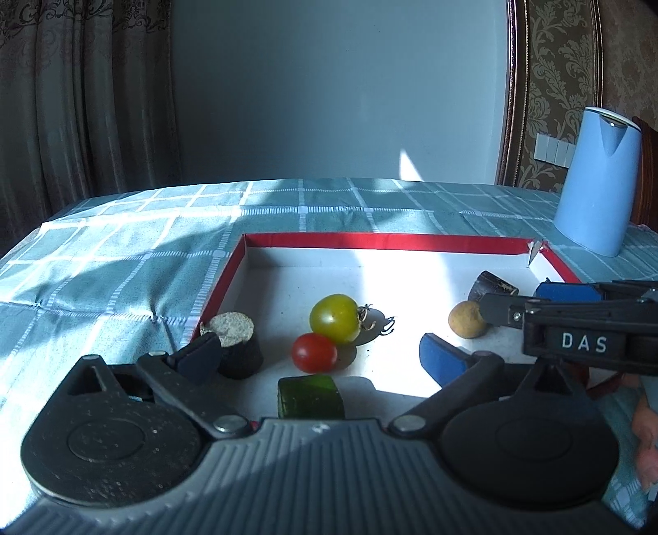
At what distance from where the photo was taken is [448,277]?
275 millimetres

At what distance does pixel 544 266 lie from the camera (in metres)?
0.266

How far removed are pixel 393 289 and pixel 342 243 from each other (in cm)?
6.4

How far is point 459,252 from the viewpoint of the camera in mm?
285

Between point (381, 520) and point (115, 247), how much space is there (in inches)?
15.57

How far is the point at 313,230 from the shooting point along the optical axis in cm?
36.5

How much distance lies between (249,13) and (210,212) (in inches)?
36.08

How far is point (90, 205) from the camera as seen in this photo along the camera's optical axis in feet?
1.550

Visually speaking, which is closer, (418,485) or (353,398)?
(418,485)

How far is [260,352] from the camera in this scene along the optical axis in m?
0.188

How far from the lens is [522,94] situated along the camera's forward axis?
2.278 feet

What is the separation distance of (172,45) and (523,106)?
1.286 metres

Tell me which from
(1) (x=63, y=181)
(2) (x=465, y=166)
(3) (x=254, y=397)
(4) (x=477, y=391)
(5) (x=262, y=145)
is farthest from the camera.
(5) (x=262, y=145)

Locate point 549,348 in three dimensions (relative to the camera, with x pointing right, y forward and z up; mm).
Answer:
(107, 109, -41)

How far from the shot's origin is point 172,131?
1054 mm

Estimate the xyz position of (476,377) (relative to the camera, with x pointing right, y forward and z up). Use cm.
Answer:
(4.5, 7.6, -3.4)

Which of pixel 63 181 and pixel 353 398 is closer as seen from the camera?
pixel 353 398

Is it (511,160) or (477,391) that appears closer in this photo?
(477,391)

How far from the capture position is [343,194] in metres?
0.481

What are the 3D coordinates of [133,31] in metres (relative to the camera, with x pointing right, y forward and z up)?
(-0.662, 0.696, 0.807)

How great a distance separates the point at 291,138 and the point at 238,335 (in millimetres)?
981

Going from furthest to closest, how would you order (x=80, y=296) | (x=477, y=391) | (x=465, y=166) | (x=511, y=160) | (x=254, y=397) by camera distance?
(x=465, y=166) → (x=511, y=160) → (x=80, y=296) → (x=254, y=397) → (x=477, y=391)

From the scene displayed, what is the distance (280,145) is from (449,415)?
1.098 m
